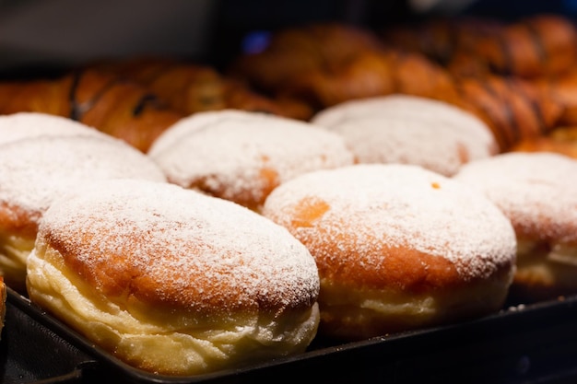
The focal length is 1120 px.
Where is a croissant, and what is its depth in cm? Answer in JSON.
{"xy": [191, 85], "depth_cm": 56.4}
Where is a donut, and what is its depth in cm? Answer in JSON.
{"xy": [173, 279], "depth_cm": 33.8}
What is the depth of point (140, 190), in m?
0.373
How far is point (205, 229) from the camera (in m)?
0.355
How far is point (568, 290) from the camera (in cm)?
44.2
